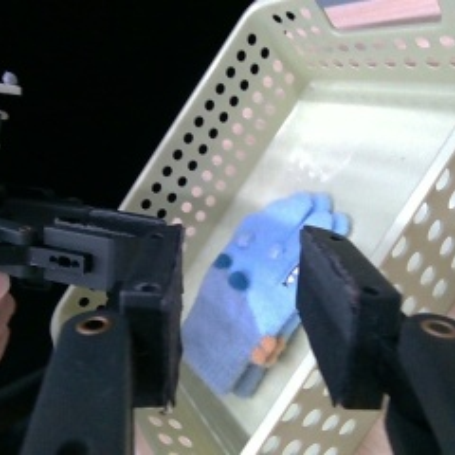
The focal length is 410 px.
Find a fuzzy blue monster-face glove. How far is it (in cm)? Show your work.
Position in the image: (241, 323)
Edges: (202, 377), (318, 194)
Span in the image = √((318 - 202)² + (377 - 194)²) = 217 px
Physical span ≈ 13.9 cm
Distance from the camera = focal length × physical span / span in the image = 410 × 13.9 / 217 = 26.3 cm
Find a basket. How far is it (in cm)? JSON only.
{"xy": [408, 116], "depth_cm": 26.0}
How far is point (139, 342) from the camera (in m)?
0.072
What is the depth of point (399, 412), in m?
0.068
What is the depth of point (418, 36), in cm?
22.8
